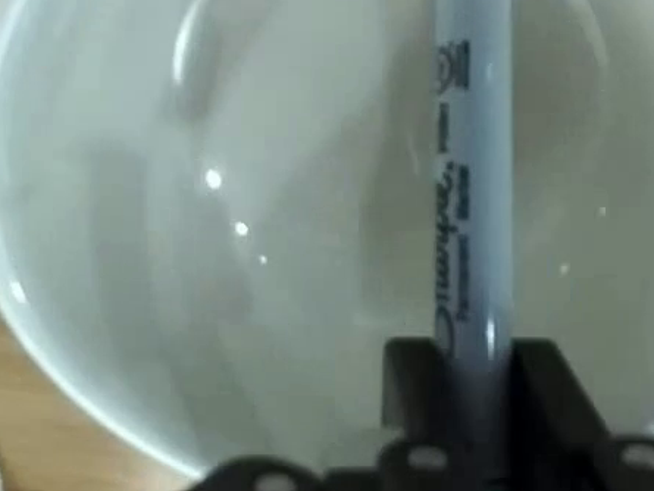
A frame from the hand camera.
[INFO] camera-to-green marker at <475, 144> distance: 6.5 inches.
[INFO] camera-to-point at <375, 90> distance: 8.2 inches.
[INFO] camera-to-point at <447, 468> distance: 5.0 inches.
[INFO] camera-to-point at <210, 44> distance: 7.9 inches.
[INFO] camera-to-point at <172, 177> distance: 8.1 inches.
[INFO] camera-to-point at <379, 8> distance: 7.9 inches.
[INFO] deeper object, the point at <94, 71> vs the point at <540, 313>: The point at <540, 313>.
